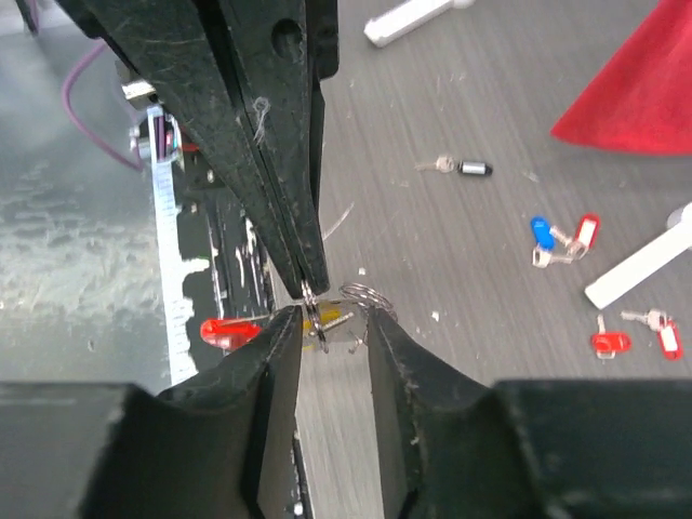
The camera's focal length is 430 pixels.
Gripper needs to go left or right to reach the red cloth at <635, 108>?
right
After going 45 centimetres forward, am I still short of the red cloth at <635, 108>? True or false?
false
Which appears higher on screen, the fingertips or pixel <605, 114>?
pixel <605, 114>
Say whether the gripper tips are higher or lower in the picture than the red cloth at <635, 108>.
lower
